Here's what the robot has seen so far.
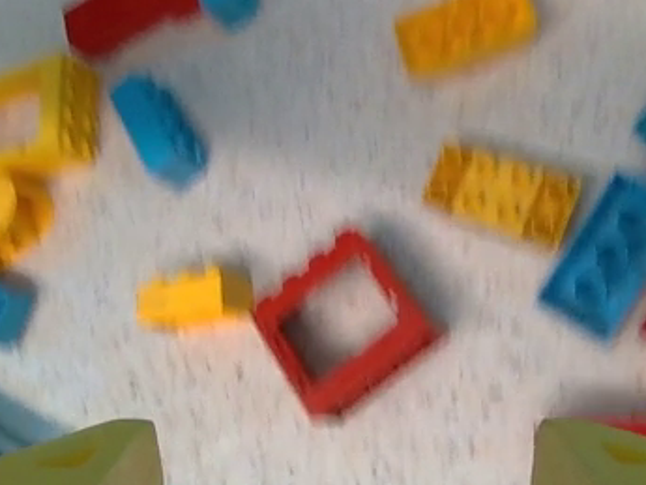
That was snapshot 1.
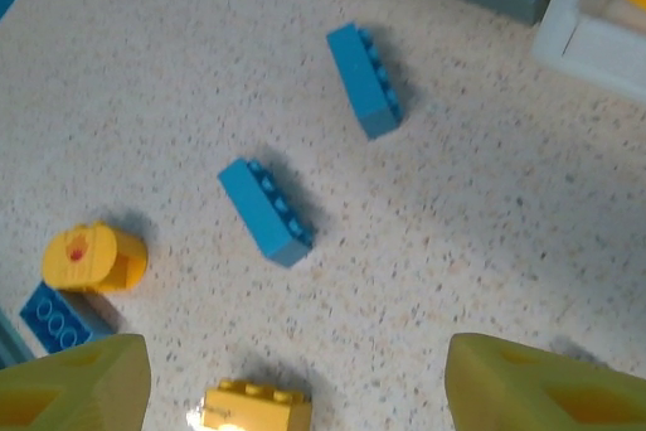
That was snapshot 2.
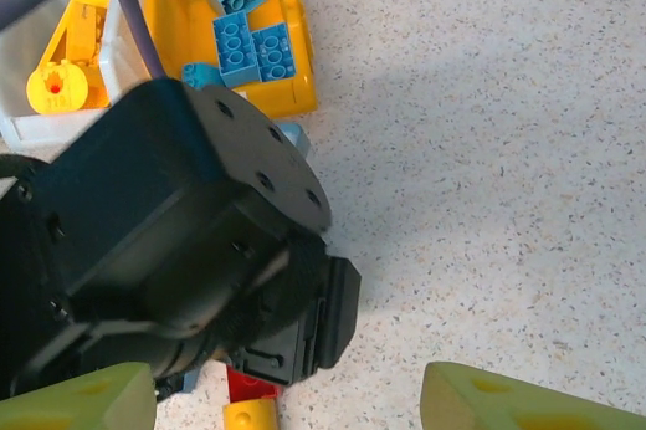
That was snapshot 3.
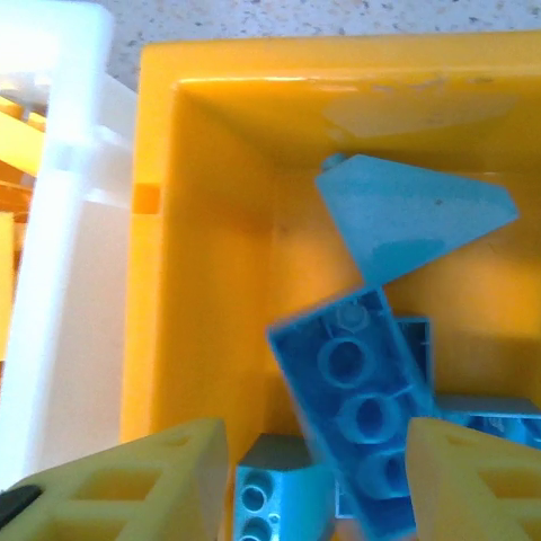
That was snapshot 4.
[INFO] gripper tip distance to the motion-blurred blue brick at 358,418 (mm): 42
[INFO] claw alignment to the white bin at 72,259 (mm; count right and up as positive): -58, 29
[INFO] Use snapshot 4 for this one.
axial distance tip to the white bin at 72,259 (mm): 27
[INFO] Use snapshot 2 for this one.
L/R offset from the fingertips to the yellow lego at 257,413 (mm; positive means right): -17
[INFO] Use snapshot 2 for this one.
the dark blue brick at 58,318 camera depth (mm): 322
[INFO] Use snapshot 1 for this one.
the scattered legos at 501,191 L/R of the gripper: right
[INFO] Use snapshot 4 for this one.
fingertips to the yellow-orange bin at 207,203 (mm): 62
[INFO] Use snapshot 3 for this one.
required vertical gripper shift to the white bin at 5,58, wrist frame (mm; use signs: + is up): 3
